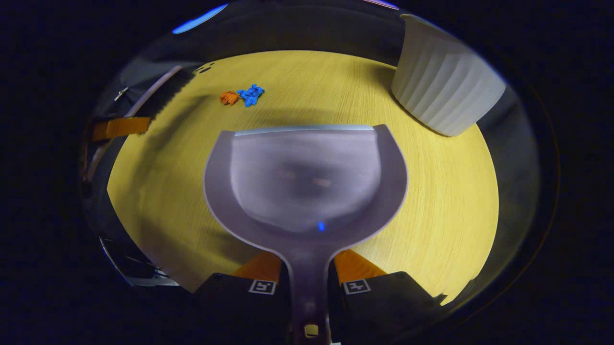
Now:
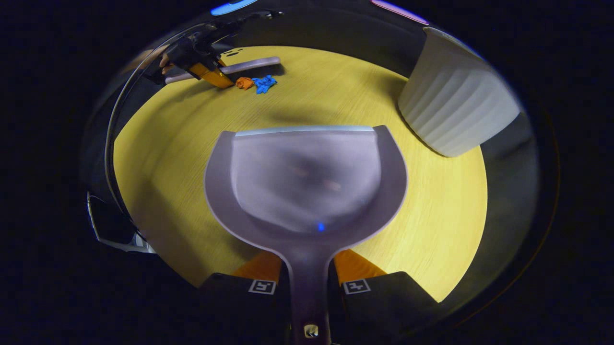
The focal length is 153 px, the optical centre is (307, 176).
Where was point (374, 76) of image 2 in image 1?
[361, 69]
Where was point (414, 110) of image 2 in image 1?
[412, 98]
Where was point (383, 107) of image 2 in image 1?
[379, 99]
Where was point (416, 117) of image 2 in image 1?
[416, 104]
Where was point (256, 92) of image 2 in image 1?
[245, 106]
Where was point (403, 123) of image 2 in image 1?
[403, 111]
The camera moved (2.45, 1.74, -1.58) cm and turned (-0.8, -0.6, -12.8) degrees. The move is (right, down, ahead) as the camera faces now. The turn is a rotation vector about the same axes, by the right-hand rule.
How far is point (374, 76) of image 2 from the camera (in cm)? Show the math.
Match in image 1: (361, 69)
Lens distortion: too large to triangulate
Depth by eye ≈ 28.5 cm
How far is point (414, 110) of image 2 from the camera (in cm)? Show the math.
Match in image 1: (412, 98)
Lens distortion: too large to triangulate
Depth by eye ≈ 19.2 cm
